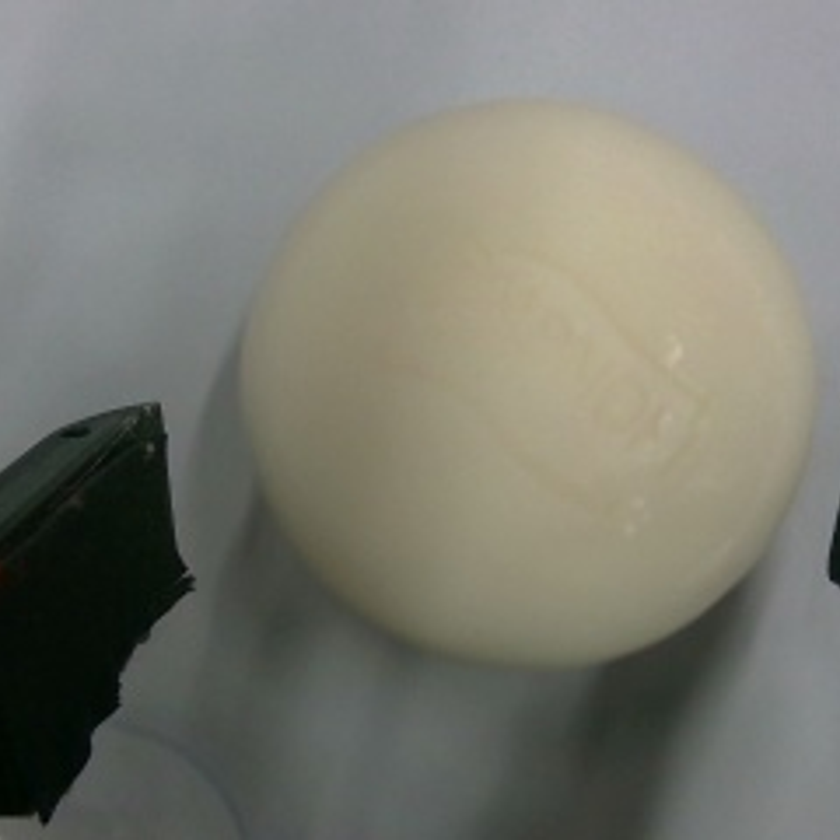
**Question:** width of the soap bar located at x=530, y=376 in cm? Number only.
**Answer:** 6.1

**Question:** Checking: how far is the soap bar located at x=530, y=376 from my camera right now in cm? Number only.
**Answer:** 8.0

